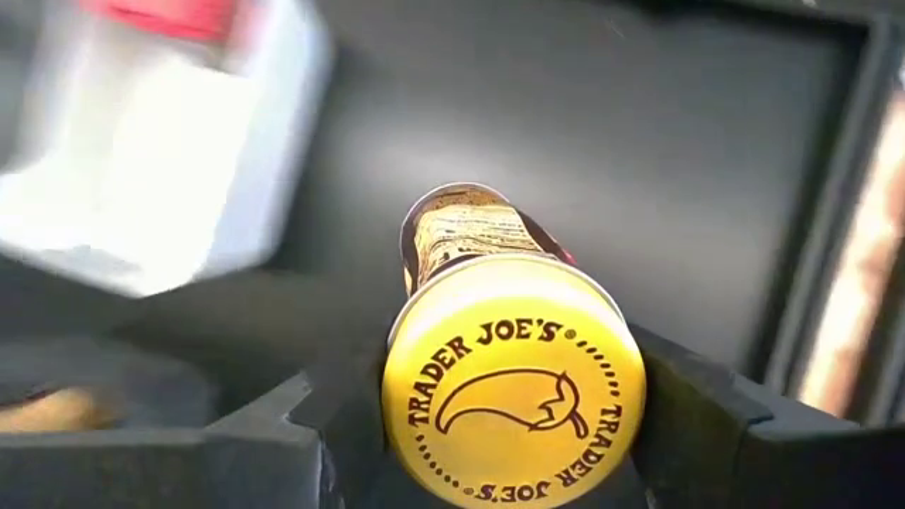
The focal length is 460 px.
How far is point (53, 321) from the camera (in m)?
0.33
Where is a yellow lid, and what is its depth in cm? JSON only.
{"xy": [514, 375], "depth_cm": 7.6}
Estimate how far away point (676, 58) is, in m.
0.26
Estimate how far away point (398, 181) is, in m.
0.29
